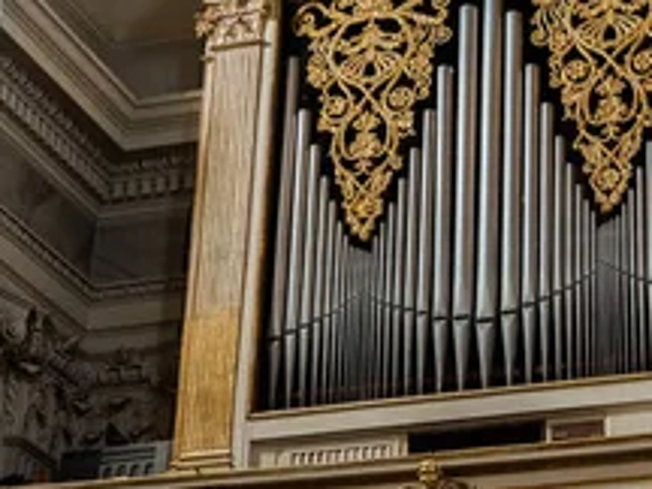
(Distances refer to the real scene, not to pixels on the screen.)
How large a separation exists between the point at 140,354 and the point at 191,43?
193 cm

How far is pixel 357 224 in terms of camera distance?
1238cm

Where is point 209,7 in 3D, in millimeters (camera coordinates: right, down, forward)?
(-615, -1256, 13271)

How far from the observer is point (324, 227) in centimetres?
1246

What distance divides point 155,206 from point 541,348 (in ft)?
11.1

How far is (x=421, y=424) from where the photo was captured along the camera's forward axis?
1172cm

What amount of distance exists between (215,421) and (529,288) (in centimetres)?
164

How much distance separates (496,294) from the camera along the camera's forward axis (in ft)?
39.1

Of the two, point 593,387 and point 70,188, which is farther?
point 70,188

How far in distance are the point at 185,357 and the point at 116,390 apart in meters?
1.72

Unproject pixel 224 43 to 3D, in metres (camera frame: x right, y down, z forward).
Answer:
(-0.53, -1.05, 13.10)

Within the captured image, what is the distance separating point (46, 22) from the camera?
1341cm

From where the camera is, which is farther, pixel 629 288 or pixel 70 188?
pixel 70 188

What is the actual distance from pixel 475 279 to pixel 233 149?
154cm

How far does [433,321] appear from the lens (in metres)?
12.0

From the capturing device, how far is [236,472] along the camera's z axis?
11609 mm

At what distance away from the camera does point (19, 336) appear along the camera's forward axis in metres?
13.2

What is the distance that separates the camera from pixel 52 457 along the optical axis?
13541mm

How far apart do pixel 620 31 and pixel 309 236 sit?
185 cm

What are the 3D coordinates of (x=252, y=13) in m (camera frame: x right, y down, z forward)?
(-0.39, -1.21, 13.12)
